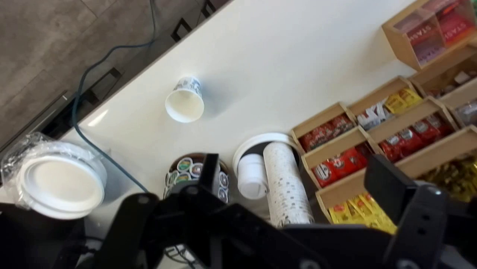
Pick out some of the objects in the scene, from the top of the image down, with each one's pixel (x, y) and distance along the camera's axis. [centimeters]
- yellow snack packet: [411, 98], 66.5 cm
- white paper cup: [185, 104], 67.3 cm
- yellow snack packet: [395, 104], 68.5 cm
- wooden snack organizer: [337, 109], 75.9 cm
- red snack packet: [341, 123], 73.1 cm
- red snack packet: [444, 129], 60.5 cm
- red snack packet: [428, 134], 61.4 cm
- red snack packet: [321, 135], 74.7 cm
- wooden snack organizer: [357, 136], 65.4 cm
- wooden snack organizer: [464, 141], 51.9 cm
- red snack packet: [410, 143], 62.5 cm
- red snack packet: [391, 146], 63.8 cm
- red snack packet: [346, 163], 65.8 cm
- red snack packet: [325, 173], 67.3 cm
- white paper plate stack: [57, 179], 79.4 cm
- white paper cup: [252, 184], 76.3 cm
- stack of paper cups: [288, 203], 62.7 cm
- yellow snack packet: [339, 213], 56.4 cm

